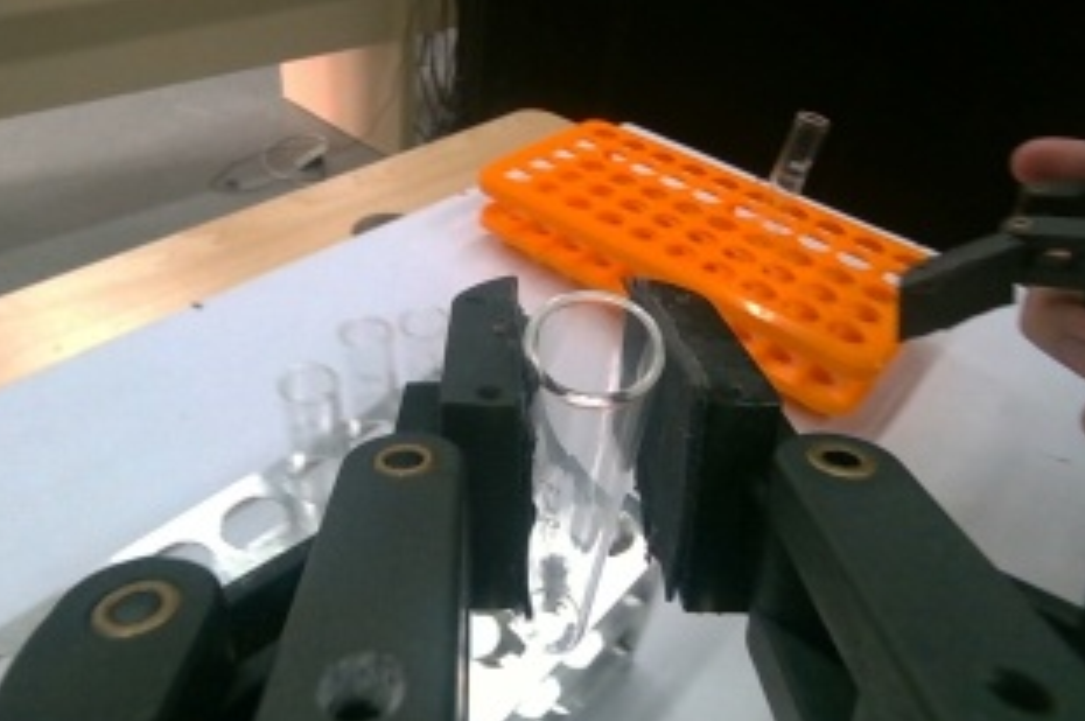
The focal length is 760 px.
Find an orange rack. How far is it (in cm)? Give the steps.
Pixel: (614, 204)
Edges: (489, 166), (894, 340)
Apparent size = sqrt((894 - 489)^2 + (340 - 166)^2) = 441 px
Real size: about 23.8 cm
Distance = focal length * real size / apparent size = 760 * 23.8 / 441 = 41.0 cm
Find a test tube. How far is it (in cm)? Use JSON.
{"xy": [810, 127], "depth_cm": 36.8}
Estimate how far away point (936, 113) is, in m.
1.000
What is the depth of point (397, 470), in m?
0.072
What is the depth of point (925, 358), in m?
0.419
